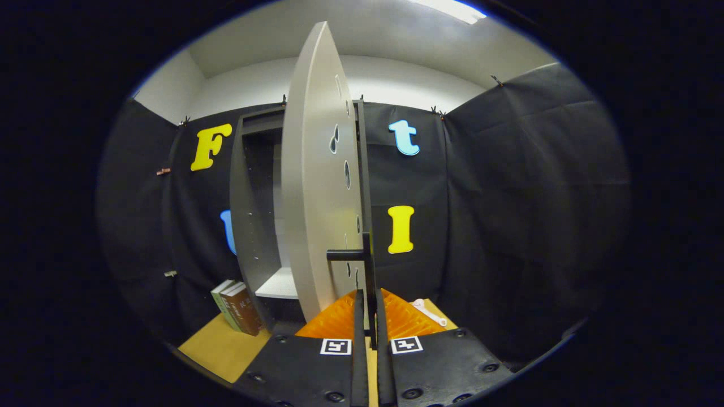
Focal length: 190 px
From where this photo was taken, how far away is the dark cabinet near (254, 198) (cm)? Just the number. 53.9
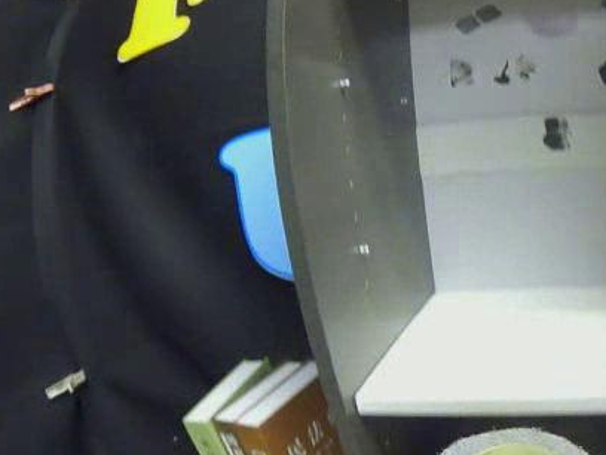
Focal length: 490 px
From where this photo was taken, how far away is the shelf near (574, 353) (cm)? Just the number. 33.5
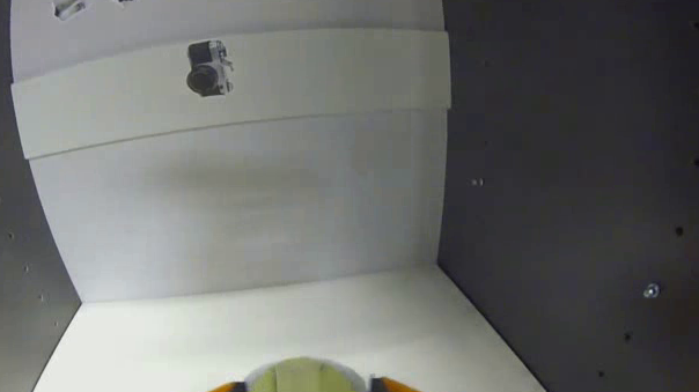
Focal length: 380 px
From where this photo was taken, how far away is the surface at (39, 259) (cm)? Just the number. 22.3
